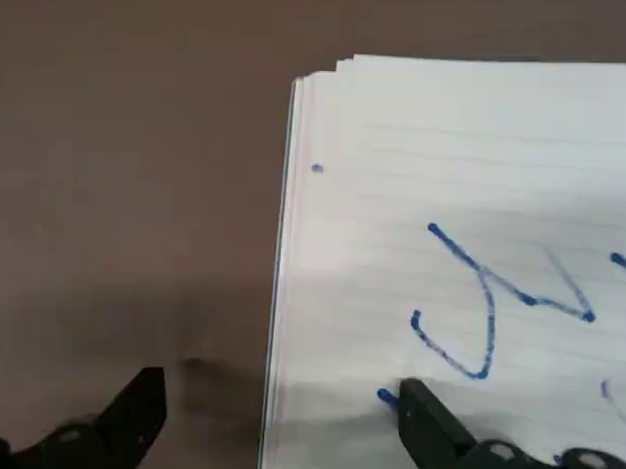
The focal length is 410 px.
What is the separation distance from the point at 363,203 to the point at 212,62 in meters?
0.079

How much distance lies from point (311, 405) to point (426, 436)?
0.048m

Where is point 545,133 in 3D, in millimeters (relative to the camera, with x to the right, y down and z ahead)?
(75, -33, 131)

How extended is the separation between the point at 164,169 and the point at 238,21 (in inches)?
2.47

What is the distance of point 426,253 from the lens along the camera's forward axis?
13.8cm

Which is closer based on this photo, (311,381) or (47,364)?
(311,381)

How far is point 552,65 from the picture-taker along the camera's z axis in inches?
5.20

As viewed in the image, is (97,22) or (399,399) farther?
(97,22)

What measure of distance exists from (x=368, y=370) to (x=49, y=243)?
0.454 ft

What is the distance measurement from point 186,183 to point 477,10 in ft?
0.395

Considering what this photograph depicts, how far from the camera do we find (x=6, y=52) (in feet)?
0.553

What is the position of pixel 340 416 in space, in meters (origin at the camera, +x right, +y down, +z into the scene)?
(0.010, 0.065, 0.143)

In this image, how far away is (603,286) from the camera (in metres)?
0.128

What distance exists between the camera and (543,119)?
131 millimetres

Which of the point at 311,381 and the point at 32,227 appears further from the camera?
the point at 32,227

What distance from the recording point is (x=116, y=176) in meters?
0.161

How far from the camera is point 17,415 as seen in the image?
16.9cm

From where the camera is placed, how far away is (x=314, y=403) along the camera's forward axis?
0.145 meters

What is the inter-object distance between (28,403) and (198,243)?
104mm

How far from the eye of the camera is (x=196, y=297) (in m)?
0.156

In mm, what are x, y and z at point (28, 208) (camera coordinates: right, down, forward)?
(-119, -11, 168)
